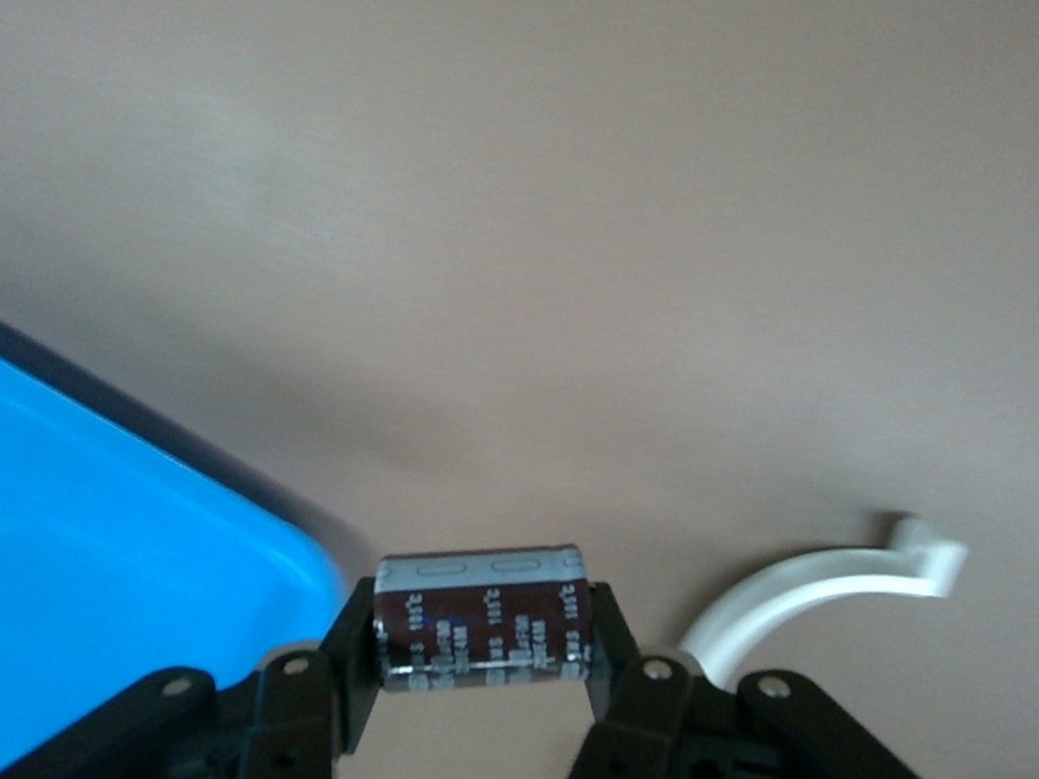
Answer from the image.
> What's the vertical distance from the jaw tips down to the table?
111 mm
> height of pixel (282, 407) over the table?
0 mm
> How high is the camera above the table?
267 mm
